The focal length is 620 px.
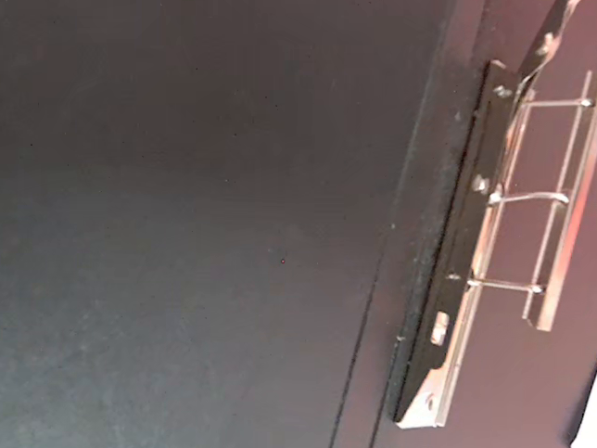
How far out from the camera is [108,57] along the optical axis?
0.090m

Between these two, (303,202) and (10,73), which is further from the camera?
(303,202)

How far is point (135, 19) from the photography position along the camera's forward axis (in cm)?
9.2

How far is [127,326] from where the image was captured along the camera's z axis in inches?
3.98

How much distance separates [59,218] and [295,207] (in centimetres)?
5.1

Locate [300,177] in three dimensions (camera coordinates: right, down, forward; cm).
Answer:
(0.0, -0.9, 12.6)

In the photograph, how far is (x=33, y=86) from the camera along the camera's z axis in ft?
0.271

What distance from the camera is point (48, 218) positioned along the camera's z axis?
8.8 centimetres

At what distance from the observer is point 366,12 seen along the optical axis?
13.1 cm

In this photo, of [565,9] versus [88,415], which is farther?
[565,9]

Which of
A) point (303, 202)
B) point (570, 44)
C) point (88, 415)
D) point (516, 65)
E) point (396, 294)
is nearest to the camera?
point (88, 415)

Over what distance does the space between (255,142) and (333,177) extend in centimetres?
2.5

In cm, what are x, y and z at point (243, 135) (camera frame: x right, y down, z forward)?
(-1.0, -1.5, 11.2)

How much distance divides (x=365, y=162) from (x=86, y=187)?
68 millimetres

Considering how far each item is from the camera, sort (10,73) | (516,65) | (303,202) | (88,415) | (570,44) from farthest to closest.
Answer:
1. (570,44)
2. (516,65)
3. (303,202)
4. (88,415)
5. (10,73)

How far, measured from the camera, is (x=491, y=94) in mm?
175

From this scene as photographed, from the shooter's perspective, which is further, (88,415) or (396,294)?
(396,294)

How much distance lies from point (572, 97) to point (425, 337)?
101 millimetres

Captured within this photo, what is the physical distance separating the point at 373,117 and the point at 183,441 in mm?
75

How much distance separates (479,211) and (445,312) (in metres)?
0.028

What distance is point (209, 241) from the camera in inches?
4.36

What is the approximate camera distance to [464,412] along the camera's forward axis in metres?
0.212

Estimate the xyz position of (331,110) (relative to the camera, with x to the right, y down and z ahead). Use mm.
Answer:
(6, -22, 128)
